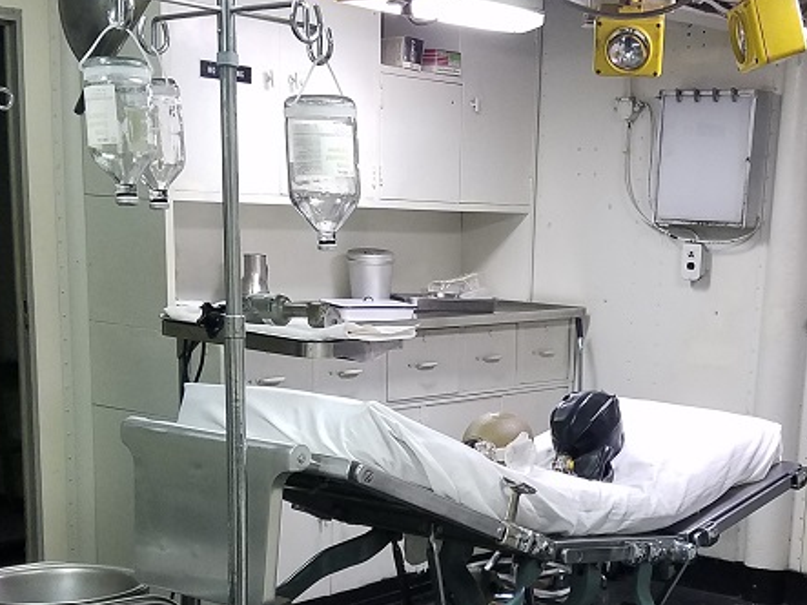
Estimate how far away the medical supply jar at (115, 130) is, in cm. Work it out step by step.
Edge pixels: (121, 57), (121, 202)
Real size: about 18.5 cm
Apparent size = 202 - 57 = 145 px
Focal length: about 1400 px
Depth = focal length * real size / apparent size = 1400 * 18.5 / 145 = 178.6 cm
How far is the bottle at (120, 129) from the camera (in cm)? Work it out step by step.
Edge pixels: (121, 57), (121, 202)
Real size: about 18.5 cm
Apparent size = 202 - 57 = 145 px
Depth = focal length * real size / apparent size = 1400 * 18.5 / 145 = 178.6 cm
